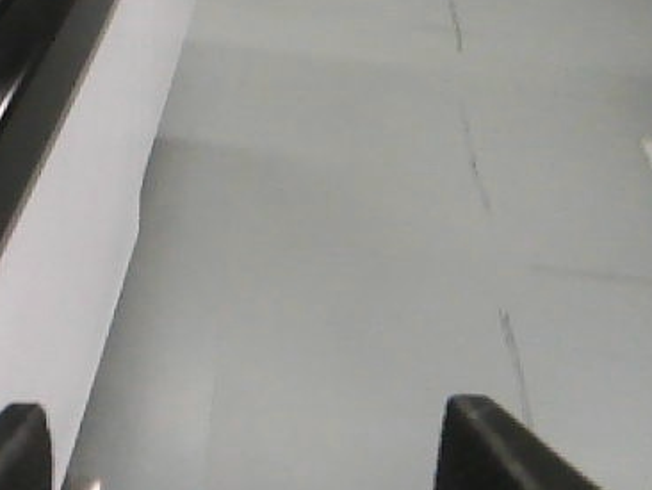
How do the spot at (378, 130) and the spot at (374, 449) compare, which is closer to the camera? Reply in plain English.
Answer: Comparing the spot at (378, 130) and the spot at (374, 449), the smaller distance from the camera belongs to the spot at (374, 449).
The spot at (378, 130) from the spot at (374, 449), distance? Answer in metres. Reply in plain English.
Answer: The distance separating the spot at (378, 130) and the spot at (374, 449) is roughly 0.90 m.
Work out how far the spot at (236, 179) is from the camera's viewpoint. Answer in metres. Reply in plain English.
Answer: The range from the camera to the spot at (236, 179) is 1.82 m.
